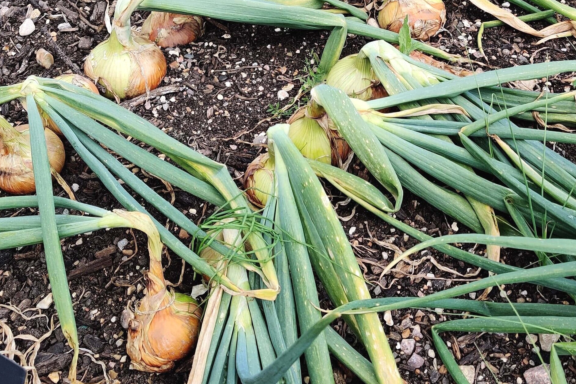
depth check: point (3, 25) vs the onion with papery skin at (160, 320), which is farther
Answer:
Point (3, 25).
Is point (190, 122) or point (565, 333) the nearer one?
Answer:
Point (565, 333).
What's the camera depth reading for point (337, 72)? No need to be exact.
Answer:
1087 mm.
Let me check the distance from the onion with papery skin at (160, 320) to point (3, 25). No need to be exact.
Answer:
503 mm.
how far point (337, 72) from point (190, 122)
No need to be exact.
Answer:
180 mm.
